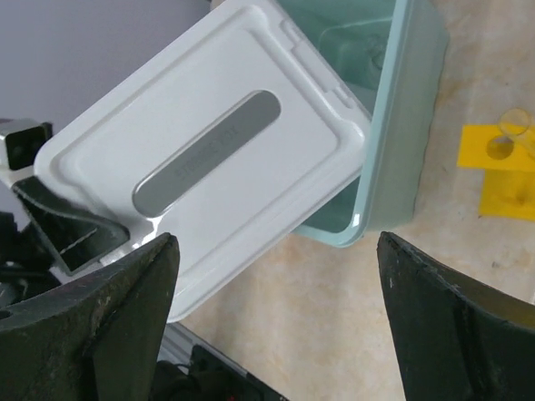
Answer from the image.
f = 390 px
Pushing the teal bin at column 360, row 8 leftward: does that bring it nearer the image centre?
Yes.
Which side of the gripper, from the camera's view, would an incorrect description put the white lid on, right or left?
Right.
